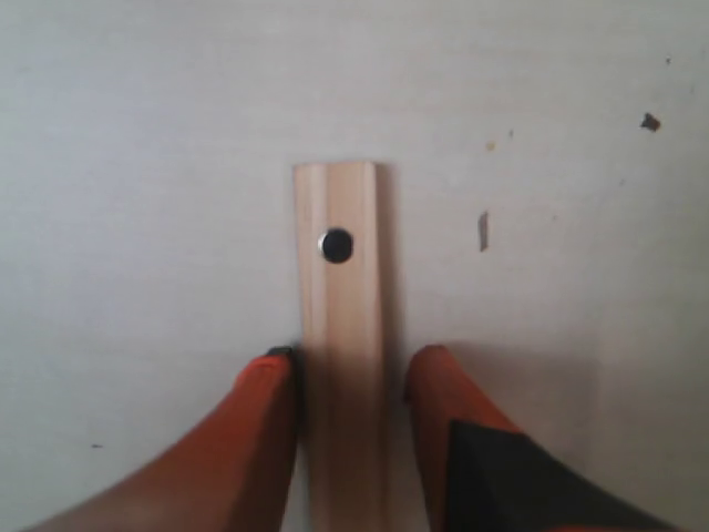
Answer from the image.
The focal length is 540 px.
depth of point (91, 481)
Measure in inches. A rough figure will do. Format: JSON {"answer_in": 5}
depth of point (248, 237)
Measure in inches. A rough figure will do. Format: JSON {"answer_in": 5}
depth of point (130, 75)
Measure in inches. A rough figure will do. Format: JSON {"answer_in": 4}
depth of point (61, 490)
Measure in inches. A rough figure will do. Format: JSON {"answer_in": 5}
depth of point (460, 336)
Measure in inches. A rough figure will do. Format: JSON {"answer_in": 5}
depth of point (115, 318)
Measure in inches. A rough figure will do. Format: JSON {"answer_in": 5}
